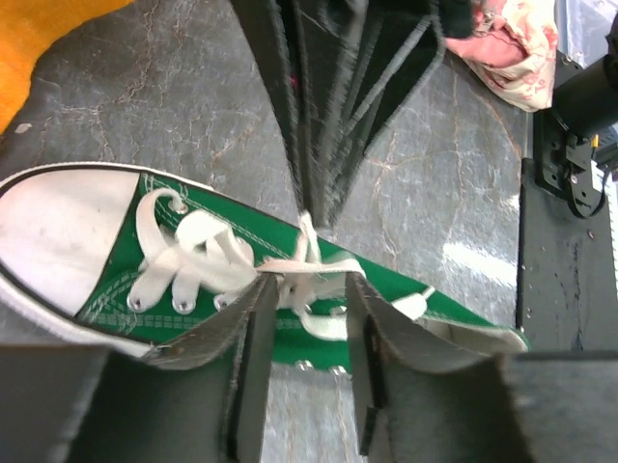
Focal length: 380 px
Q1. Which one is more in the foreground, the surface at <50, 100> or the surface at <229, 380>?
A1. Out of the surface at <50, 100> and the surface at <229, 380>, closest to the camera is the surface at <229, 380>.

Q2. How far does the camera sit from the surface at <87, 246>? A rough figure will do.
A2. As far as I can tell, the surface at <87, 246> is 16 cm from the camera.

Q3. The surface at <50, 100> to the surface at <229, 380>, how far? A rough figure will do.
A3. A string stretched from the surface at <50, 100> to the surface at <229, 380> would measure 22 cm.

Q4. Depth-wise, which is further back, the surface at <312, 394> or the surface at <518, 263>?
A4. Looking at the surface at <312, 394> and the surface at <518, 263>, the one further back is the surface at <518, 263>.

